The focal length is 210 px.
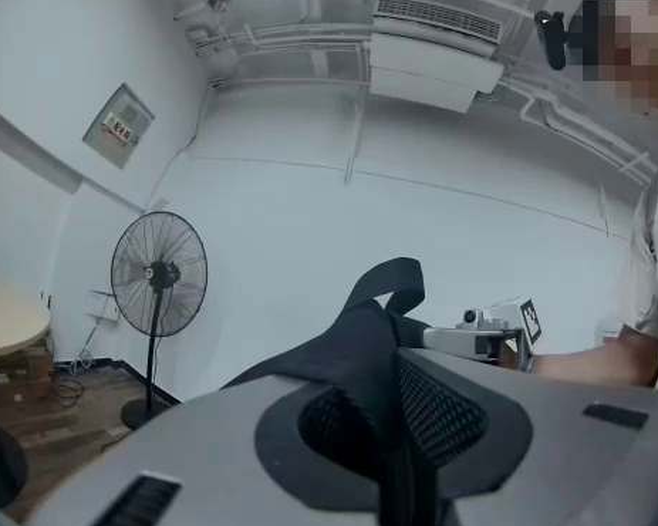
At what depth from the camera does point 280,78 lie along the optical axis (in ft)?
5.68

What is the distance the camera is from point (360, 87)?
5.393ft

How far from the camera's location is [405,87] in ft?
4.20

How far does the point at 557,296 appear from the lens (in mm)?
1048

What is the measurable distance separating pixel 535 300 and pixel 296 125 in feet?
7.94

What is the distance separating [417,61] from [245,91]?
183.7 centimetres

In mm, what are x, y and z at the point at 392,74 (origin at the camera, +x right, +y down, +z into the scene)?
(410, -1420, 1211)

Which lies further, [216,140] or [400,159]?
[216,140]

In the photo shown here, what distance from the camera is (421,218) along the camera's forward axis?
4.491ft

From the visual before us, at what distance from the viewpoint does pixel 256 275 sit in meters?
1.52

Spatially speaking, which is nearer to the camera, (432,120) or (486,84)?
(486,84)

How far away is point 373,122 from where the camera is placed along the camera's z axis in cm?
159.6

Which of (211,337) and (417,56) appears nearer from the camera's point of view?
(417,56)

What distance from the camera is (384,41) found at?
3.212 ft

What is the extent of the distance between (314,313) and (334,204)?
0.76 metres

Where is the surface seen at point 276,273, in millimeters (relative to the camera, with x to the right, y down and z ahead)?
(-357, 74, 1491)

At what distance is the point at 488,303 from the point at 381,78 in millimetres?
1865

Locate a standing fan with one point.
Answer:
(158,277)
